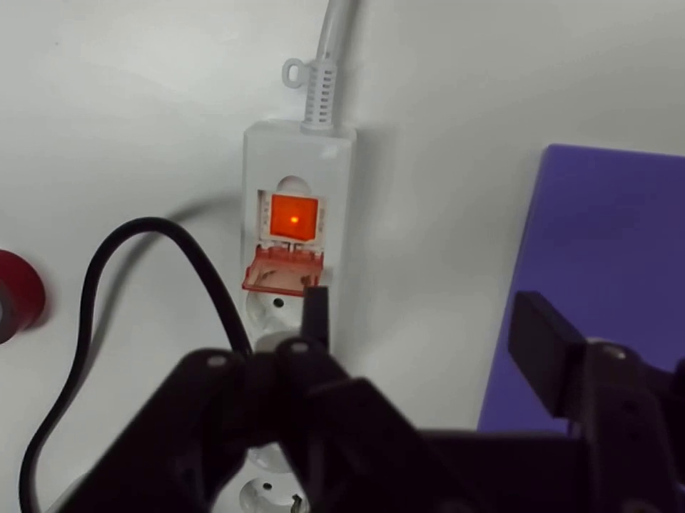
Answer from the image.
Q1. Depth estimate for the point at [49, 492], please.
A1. Around 366 millimetres

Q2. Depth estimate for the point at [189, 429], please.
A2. Around 92 millimetres

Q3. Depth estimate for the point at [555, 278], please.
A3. Around 282 millimetres

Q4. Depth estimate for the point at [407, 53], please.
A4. Around 249 millimetres

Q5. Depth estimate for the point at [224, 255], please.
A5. Around 292 millimetres

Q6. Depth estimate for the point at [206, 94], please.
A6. Around 262 millimetres

